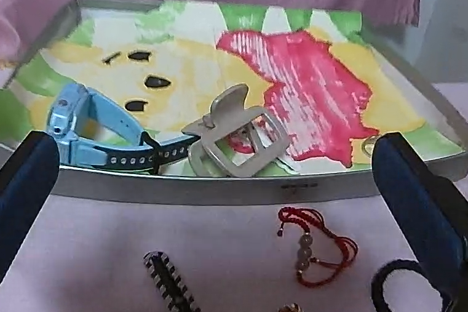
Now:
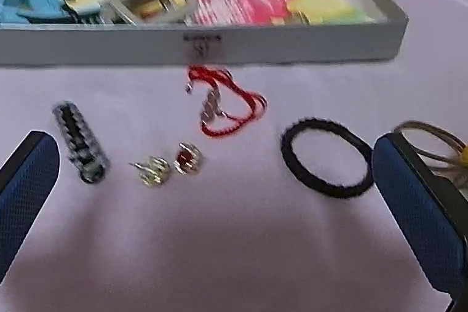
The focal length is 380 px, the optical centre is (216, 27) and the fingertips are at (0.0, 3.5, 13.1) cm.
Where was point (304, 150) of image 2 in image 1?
[393, 294]
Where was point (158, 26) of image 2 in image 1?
[255, 172]
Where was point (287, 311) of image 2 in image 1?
out of view
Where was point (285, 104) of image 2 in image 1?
[371, 243]
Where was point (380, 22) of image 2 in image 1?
[456, 149]
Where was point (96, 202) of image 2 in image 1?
out of view
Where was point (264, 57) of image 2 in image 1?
[352, 195]
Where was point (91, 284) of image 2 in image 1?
out of view
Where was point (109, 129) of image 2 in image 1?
[206, 284]
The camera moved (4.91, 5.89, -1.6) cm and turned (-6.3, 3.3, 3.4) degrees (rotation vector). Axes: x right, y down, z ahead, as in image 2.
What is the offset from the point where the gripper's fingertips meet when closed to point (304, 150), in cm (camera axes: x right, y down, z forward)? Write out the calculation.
Match in image 1: (393, 294)
Lens distortion: too large to triangulate
Estimated depth ≈ 19.3 cm
Right of the camera ≈ 4.8 cm
Down from the camera ≈ 6.6 cm
From the fingertips = (right, down, depth) − fingertips = (4.8, 6.6, 19.3) − (0.0, 3.5, 13.1) = (4.8, 3.1, 6.2) cm
Is that point where the fingertips would close? no
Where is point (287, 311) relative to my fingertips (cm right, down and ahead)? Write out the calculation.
Match in image 1: out of view, so can't triangulate
Estimated depth ≈ 11.4 cm
Right of the camera ≈ 2.7 cm
Down from the camera ≈ 10.9 cm
From the fingertips = (right, down, depth) − fingertips = (2.7, 10.9, 11.4) − (0.0, 3.5, 13.1) = (2.7, 7.4, -1.7) cm
Is that point where the fingertips would close? no
